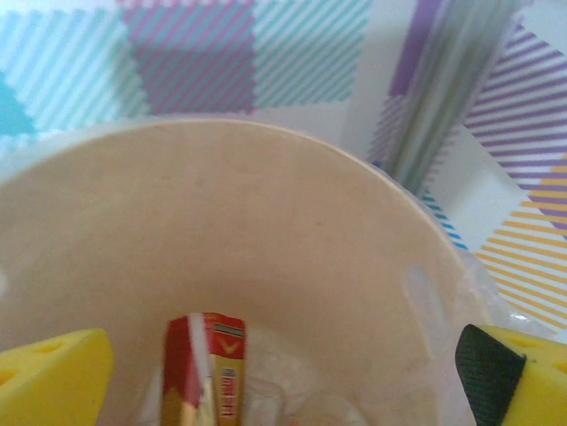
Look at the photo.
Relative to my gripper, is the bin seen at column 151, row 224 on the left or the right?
Left, that's it.

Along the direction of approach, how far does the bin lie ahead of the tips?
About 16.8cm, forward only.

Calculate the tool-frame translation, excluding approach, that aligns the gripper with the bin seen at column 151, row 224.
Shift 10.1cm to the left and 5.2cm down.

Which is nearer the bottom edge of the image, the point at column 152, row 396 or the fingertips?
The point at column 152, row 396 is closer to the bottom edge than the fingertips.

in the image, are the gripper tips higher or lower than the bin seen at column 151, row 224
The gripper tips are lower in the image.

